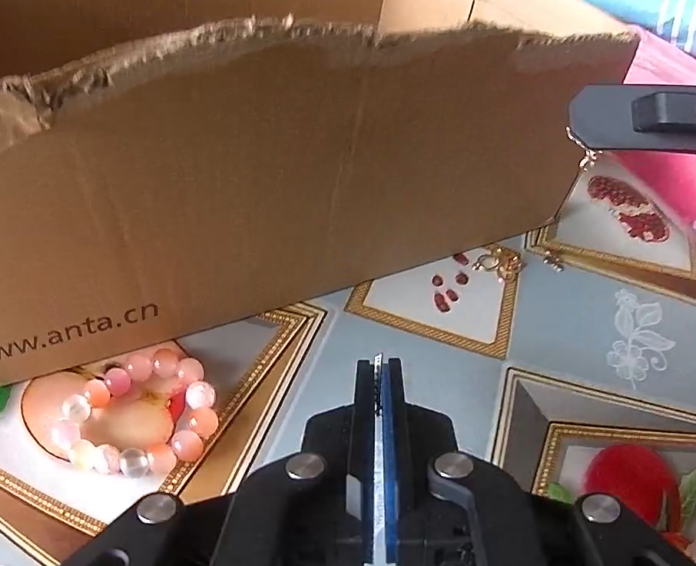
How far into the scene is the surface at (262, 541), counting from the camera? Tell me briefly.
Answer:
6.4 centimetres.
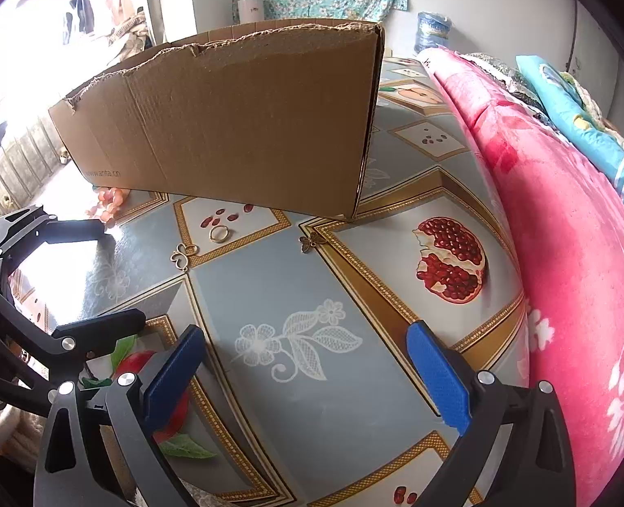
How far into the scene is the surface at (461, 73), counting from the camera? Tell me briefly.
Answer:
37.6 centimetres.
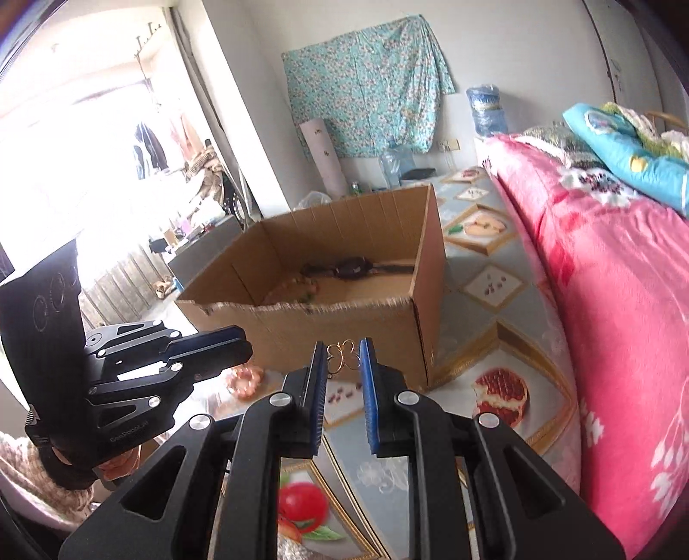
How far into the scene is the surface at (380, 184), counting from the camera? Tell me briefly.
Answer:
215.6 centimetres.
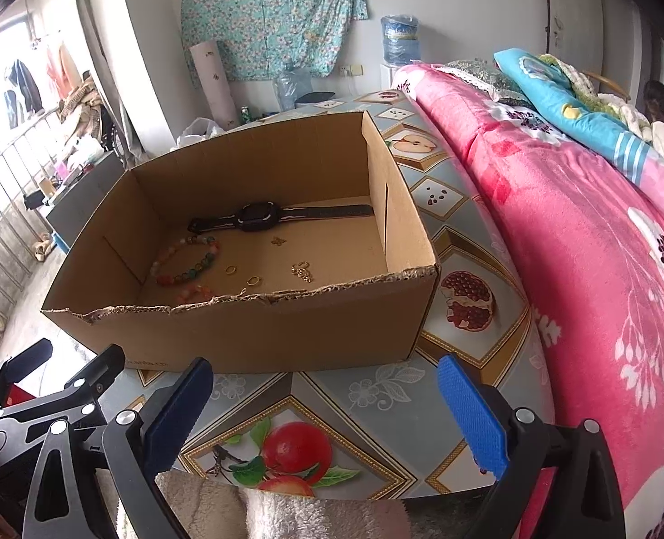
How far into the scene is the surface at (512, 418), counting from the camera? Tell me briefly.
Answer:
6.1 centimetres.
